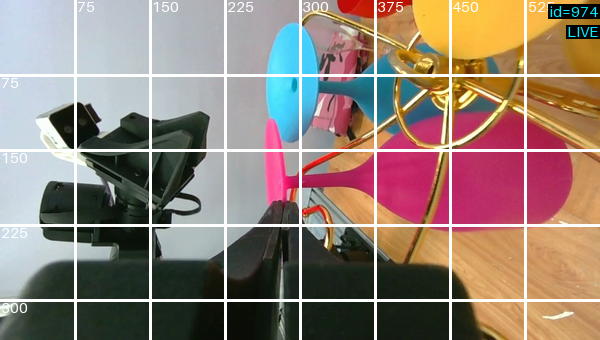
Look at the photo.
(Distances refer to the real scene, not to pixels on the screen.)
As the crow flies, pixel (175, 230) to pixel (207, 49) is 46.3 centimetres.
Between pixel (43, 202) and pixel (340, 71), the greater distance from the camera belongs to pixel (340, 71).
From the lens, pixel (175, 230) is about 79.6 centimetres away.
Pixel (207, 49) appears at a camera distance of 66.2 centimetres.
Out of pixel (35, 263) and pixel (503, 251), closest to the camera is pixel (503, 251).
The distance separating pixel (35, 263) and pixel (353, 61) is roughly 84.9 centimetres.
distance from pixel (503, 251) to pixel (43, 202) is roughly 56.2 centimetres
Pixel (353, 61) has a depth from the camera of 64.3 centimetres.
